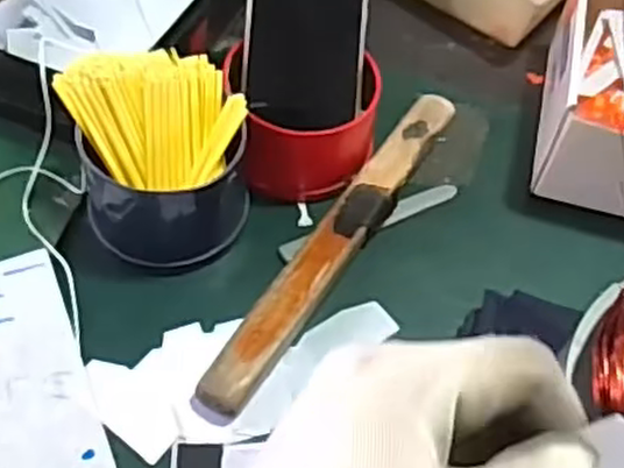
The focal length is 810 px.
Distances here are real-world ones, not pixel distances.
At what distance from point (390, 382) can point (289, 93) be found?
32.7 centimetres

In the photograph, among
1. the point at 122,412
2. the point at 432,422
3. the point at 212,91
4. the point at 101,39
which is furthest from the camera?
the point at 101,39

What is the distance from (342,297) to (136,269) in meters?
0.128

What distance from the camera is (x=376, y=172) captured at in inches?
21.02

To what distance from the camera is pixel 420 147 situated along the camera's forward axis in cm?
55.0

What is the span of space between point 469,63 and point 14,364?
1.306 ft

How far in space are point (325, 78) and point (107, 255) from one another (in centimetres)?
18.0

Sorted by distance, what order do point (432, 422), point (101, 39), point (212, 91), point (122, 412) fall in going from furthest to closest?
point (101, 39) → point (212, 91) → point (122, 412) → point (432, 422)

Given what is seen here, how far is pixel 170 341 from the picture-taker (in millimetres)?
471

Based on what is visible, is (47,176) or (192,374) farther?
(47,176)

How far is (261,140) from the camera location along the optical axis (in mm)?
527

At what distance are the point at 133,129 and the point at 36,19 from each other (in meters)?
0.165

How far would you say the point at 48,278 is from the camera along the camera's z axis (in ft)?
1.615

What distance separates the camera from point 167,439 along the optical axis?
0.436 metres

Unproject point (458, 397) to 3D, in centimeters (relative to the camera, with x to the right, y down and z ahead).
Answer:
(4.2, 4.7, 23.6)

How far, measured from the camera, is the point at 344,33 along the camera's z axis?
1.745 feet

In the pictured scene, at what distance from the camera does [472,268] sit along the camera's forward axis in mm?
525

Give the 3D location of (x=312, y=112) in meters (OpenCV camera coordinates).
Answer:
(0.000, -0.080, 0.532)

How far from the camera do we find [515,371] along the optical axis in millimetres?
241

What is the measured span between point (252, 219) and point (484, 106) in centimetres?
19.8

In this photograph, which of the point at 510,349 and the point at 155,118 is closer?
the point at 510,349

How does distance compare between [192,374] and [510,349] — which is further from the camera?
[192,374]

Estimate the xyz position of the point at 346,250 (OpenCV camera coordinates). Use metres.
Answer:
(0.021, 0.010, 0.492)
